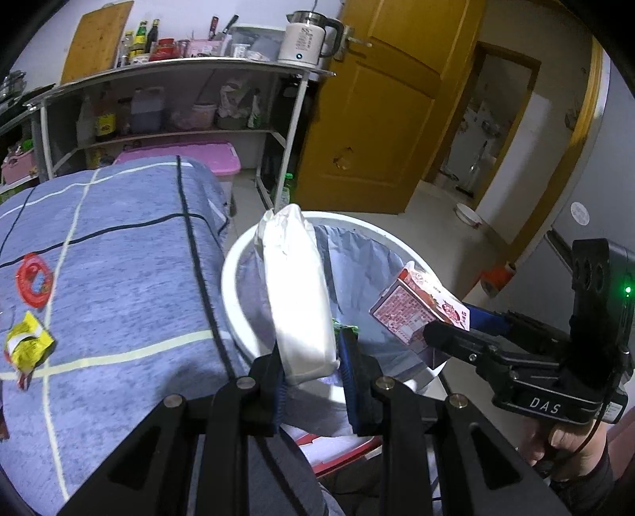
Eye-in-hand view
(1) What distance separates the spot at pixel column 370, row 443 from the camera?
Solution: 342 mm
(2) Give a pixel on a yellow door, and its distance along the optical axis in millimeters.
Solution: column 376, row 119, 992 mm
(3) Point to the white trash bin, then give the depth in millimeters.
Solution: column 233, row 317, 176 mm
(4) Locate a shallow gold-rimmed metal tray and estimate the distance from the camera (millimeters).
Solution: can't see any shallow gold-rimmed metal tray
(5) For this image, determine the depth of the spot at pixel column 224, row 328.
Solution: 172 mm
